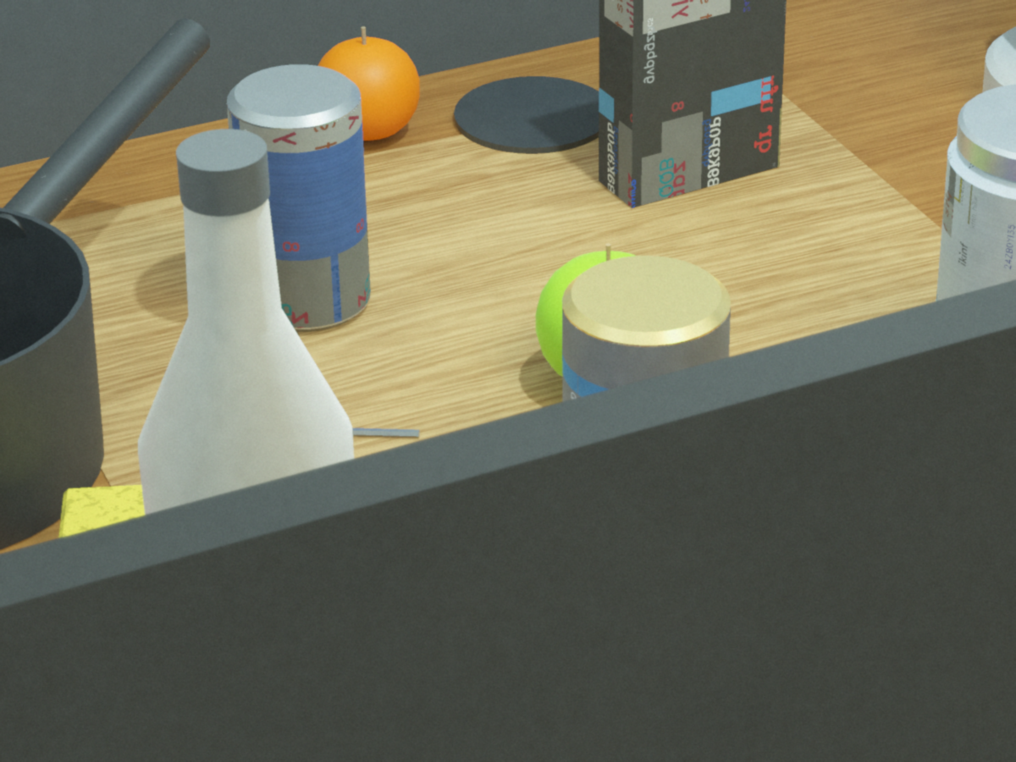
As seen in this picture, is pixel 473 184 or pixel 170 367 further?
pixel 473 184

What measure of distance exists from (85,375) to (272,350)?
1.081 ft

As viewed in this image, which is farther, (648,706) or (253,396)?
(253,396)

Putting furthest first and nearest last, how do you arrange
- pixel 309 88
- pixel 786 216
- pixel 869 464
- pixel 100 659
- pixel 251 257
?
pixel 786 216 > pixel 309 88 > pixel 251 257 > pixel 869 464 > pixel 100 659

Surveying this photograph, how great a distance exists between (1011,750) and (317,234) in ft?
2.07

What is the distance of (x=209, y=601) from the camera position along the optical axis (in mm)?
633

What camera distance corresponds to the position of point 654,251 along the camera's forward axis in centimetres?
143.8

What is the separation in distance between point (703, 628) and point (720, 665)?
0.049 feet

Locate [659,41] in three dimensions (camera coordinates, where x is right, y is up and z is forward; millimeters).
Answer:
(80, 180, 1431)

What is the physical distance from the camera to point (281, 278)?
1354mm

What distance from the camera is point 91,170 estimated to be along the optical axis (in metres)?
1.33

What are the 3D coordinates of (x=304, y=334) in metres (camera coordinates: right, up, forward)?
(-0.103, 0.023, 1.372)

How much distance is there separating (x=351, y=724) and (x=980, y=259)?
63.8 centimetres

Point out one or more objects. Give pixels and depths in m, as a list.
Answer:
- can [311,188]: 1.326 m

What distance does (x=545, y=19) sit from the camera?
1965 mm

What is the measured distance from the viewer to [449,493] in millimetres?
648

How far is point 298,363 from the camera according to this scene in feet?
3.06

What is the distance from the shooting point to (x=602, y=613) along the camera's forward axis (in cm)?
68.9
